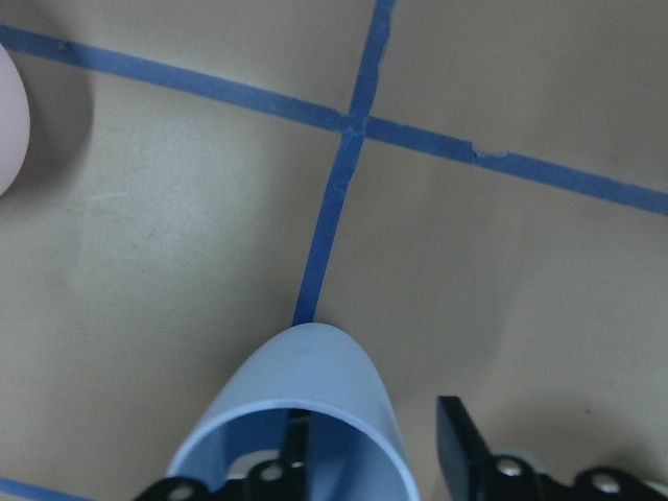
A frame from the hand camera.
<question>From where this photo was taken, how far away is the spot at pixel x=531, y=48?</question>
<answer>0.212m.</answer>
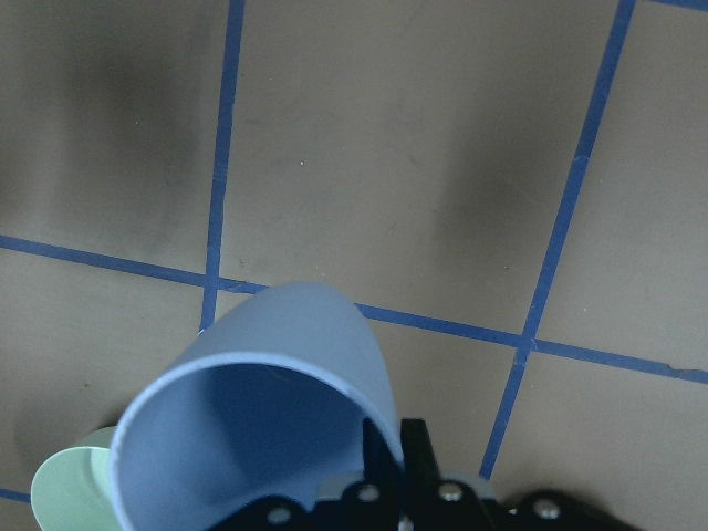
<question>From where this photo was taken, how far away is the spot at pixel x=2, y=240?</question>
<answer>0.384m.</answer>
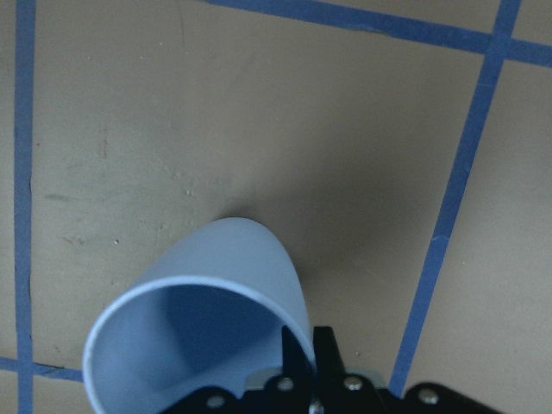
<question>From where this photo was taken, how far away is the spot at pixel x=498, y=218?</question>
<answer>0.221m.</answer>
